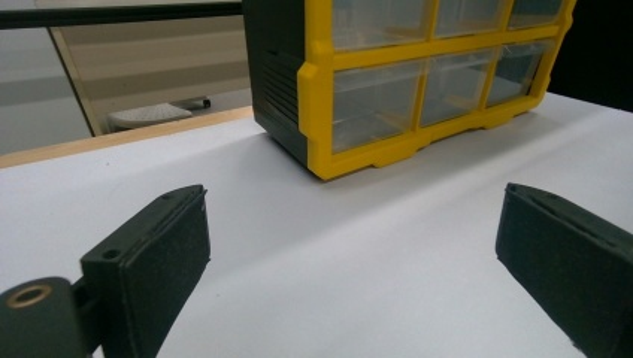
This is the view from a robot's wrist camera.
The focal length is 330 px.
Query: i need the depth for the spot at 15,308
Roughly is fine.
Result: 5 cm.
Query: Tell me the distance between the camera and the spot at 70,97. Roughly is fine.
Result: 115 cm.
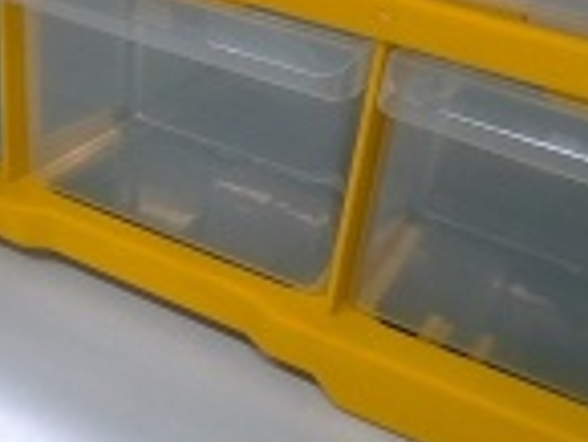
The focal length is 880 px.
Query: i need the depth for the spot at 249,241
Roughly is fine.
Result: 27 cm.
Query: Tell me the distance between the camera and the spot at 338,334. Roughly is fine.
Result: 25 cm.
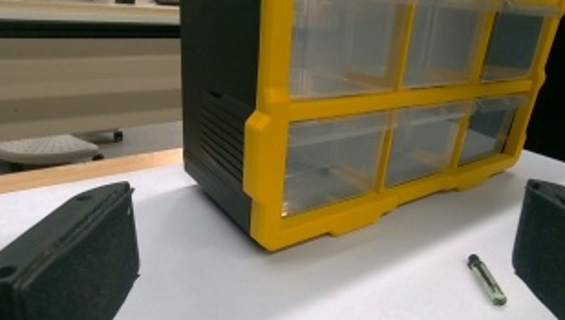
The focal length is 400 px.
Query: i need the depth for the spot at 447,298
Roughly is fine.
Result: 28 cm.
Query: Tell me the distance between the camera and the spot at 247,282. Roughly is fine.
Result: 28 cm.
